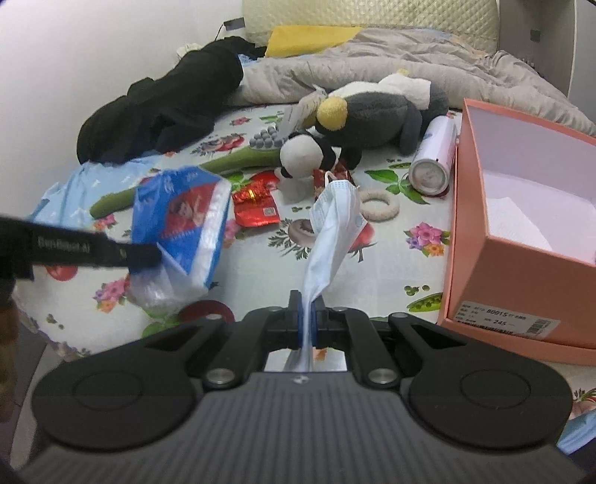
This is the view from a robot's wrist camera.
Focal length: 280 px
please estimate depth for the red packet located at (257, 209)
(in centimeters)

around 36.2 cm

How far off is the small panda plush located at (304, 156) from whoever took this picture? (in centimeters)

around 35.8 cm

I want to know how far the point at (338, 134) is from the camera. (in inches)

around 16.0 in

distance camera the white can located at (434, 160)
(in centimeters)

around 33.3 cm

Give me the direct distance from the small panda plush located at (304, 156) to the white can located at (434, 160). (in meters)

around 0.177 m

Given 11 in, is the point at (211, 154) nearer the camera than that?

no

